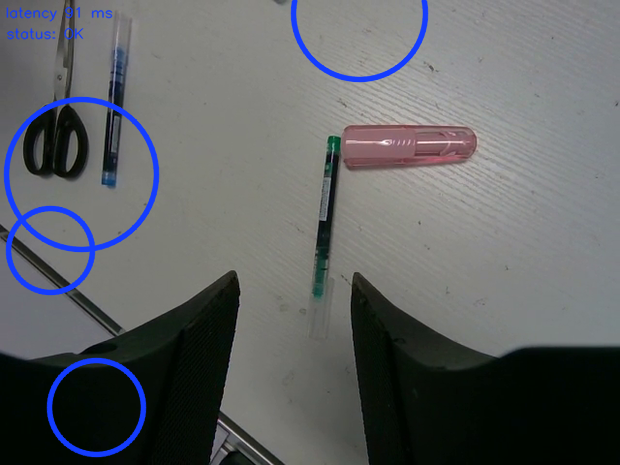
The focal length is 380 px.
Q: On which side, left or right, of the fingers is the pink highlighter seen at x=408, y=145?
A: right
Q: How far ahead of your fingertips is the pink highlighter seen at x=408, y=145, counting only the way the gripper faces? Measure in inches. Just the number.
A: 4.7
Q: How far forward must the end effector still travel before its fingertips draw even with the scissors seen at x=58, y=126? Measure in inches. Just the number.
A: 7.8
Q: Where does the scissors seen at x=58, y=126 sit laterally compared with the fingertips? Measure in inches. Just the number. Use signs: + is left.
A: +8.4
